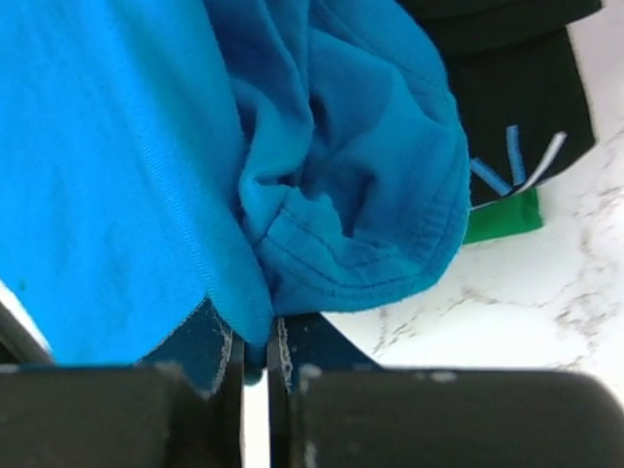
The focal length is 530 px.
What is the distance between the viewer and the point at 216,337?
92mm

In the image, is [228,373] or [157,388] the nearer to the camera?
[157,388]

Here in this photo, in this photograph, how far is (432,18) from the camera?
0.181 m

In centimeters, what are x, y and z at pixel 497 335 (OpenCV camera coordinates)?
(8.6, 4.7, 25.6)

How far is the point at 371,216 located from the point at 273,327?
4.7 centimetres

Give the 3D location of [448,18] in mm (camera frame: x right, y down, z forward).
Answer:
(47, -75, 182)

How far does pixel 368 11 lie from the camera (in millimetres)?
153

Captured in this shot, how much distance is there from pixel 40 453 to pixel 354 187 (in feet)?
0.364

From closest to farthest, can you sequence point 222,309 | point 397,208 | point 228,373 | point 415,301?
point 228,373 → point 222,309 → point 397,208 → point 415,301

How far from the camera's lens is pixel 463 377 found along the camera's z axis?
3.6 centimetres

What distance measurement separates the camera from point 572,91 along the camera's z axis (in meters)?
0.189

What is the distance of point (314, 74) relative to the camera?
139 millimetres

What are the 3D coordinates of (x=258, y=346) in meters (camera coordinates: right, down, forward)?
(-0.010, 0.020, 0.095)

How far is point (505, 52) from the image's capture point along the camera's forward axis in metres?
0.185

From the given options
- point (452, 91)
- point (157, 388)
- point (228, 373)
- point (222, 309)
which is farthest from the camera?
point (452, 91)

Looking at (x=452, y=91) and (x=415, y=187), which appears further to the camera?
(x=452, y=91)

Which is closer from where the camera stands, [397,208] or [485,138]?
[397,208]

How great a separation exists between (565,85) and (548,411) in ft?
0.600

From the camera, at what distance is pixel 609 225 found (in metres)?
0.240

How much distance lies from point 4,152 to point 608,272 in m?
0.253

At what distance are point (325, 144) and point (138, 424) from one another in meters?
0.112

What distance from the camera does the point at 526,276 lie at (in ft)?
0.824

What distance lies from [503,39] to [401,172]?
0.083 m
